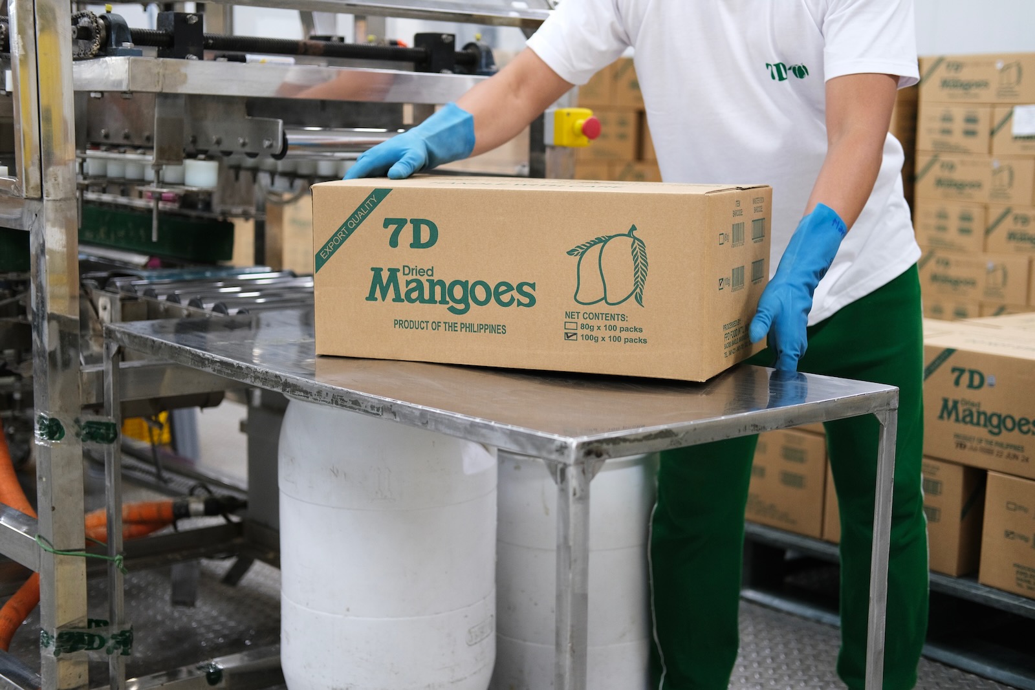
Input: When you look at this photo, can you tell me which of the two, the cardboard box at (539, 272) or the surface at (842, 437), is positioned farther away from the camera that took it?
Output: The surface at (842, 437).
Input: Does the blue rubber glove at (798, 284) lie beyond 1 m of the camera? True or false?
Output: True.
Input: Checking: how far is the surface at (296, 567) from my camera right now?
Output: 2.50 m.
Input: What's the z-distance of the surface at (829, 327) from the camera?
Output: 2.61 m.
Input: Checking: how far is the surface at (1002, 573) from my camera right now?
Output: 3.08 m.
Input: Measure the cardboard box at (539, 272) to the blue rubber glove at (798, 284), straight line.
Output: 0.36 m.
